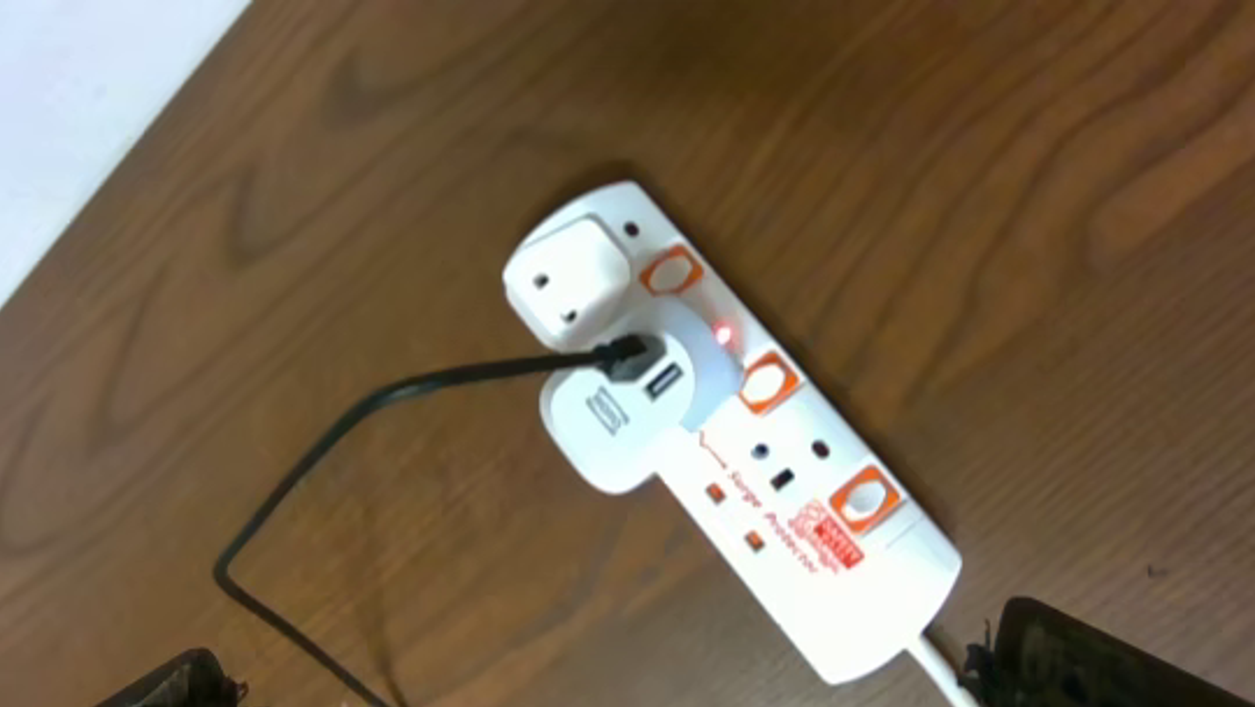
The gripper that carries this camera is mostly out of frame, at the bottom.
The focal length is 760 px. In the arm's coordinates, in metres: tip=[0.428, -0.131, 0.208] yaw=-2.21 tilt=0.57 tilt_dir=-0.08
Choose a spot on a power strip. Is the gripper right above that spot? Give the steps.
Power strip: at (716, 419)
Where the gripper would land: (755, 530)
Offset right in the image ≈ -0.014 m
Offset up in the image ≈ 0.041 m
Image right, in the arm's axes = (cos(yaw), sin(yaw)) = (cos(-2.21), sin(-2.21)) = (-0.597, -0.803)
Image up, in the arm's axes = (-sin(yaw), cos(yaw)) = (0.803, -0.597)
Move = offset right · image right + offset up · image up = -0.014 · (-0.597, -0.803) + 0.041 · (0.803, -0.597) = (0.041, -0.013) m
New position = tip + move = (0.428, -0.131) + (0.041, -0.013) = (0.469, -0.144) m
Distance to move = √(0.041² + (-0.013)²) = 0.043 m
Lined up (within 0.02 m)? 0.043 ≥ 0.02, so no
